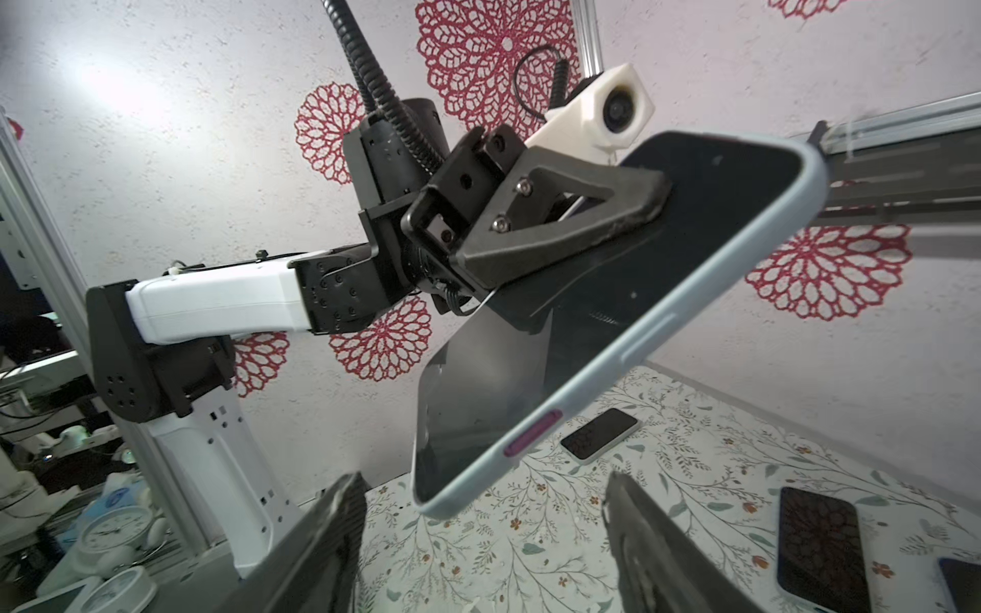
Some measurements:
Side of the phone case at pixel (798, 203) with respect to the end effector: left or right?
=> Right.
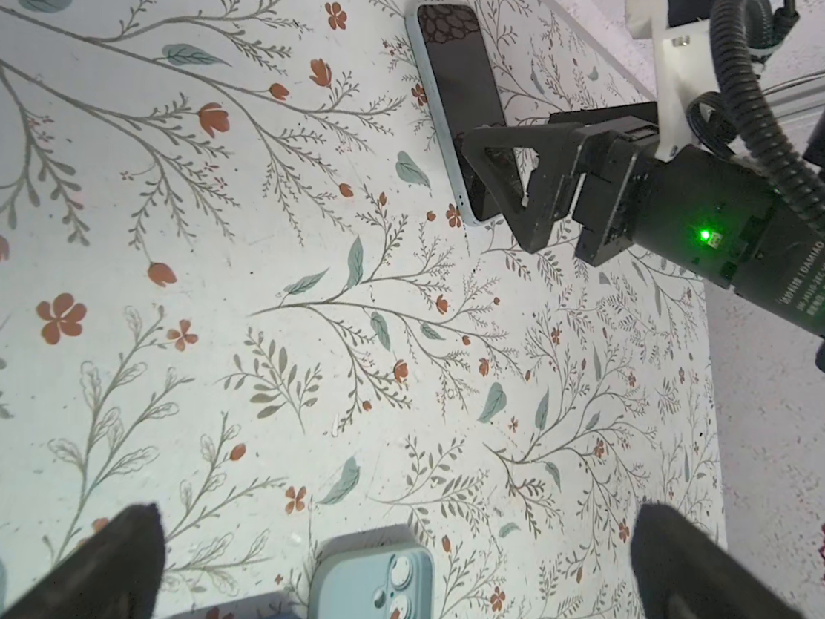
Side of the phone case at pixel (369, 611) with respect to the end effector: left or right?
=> Left.
